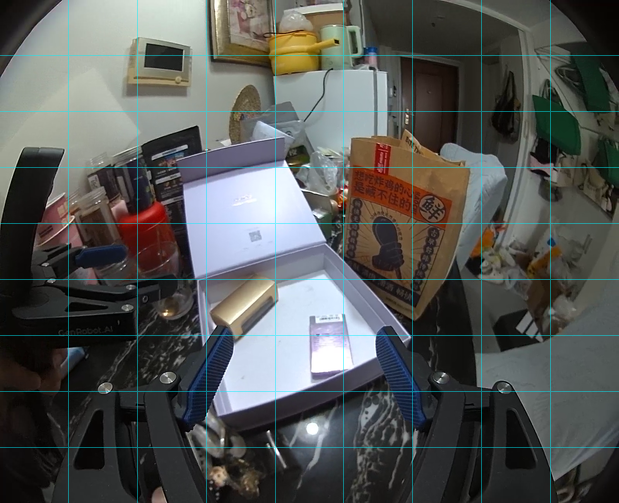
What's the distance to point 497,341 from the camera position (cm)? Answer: 97.3 cm.
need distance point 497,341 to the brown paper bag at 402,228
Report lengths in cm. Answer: 128.3 cm.
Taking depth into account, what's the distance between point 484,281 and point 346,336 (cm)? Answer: 165.4 cm.
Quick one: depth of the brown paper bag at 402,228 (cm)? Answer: 28.3 cm.
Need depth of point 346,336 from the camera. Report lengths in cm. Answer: 29.4 cm.
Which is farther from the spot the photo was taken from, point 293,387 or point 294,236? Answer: Point 294,236.
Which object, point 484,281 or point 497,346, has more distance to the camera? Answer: Point 484,281.
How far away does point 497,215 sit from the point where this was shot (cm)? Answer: 150.5 cm.
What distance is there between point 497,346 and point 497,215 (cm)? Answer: 117.3 cm.
